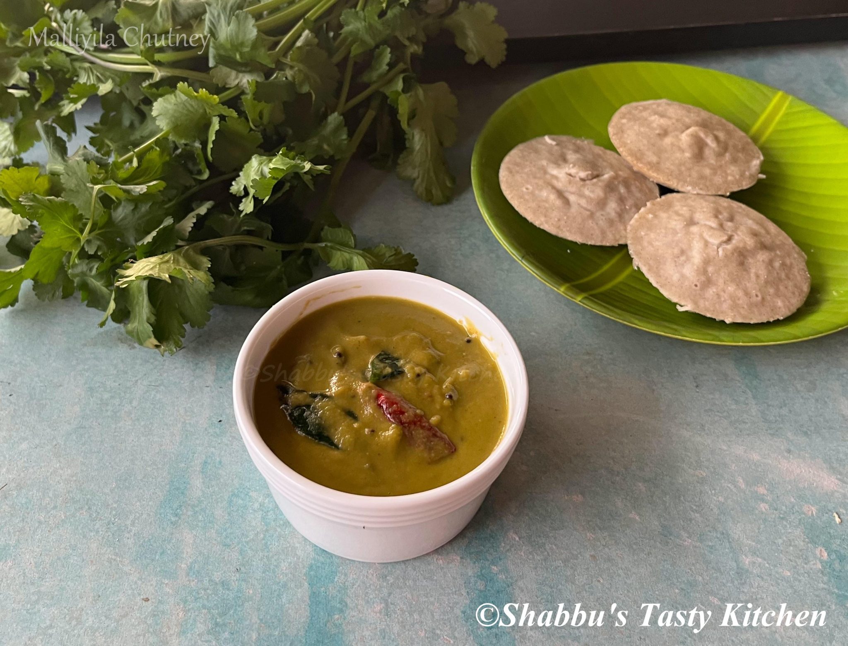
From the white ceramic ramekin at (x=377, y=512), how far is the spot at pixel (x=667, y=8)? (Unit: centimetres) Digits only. 35
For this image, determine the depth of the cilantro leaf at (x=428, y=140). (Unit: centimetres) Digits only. 39
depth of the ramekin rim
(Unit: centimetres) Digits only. 26
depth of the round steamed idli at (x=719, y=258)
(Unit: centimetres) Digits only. 35
